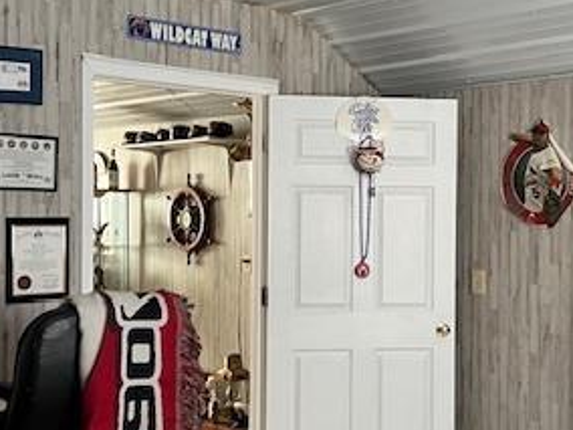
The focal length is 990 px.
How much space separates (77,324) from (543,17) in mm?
2349

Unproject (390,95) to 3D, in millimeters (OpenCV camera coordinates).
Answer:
(572, -654, 5434)

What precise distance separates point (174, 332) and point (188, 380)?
17 cm

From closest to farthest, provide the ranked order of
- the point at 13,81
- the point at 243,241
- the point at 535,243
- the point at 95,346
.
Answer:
the point at 95,346, the point at 13,81, the point at 535,243, the point at 243,241

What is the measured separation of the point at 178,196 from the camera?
255 inches

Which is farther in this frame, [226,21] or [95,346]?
[226,21]

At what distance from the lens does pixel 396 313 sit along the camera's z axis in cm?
484

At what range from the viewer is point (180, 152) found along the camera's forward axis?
6562 millimetres

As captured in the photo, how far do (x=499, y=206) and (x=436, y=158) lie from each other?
406 millimetres

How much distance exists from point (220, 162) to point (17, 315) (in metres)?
2.36

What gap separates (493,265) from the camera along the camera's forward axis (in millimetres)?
4961

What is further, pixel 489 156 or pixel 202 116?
pixel 202 116

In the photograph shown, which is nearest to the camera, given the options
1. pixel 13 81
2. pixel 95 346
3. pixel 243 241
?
pixel 95 346

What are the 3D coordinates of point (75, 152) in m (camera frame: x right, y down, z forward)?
(-0.89, -0.26, 4.22)

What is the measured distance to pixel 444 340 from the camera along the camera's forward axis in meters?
4.88

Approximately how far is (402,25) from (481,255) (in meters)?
1.26

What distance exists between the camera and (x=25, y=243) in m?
4.06

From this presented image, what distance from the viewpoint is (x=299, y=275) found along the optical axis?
4.78 m

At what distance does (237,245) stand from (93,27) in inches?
84.6

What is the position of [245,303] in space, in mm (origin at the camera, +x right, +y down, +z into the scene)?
(-250, 542, 6047)

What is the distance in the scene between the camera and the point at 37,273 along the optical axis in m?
4.09

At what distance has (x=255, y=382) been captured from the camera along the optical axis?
4.92m

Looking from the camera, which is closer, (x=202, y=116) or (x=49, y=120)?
(x=49, y=120)
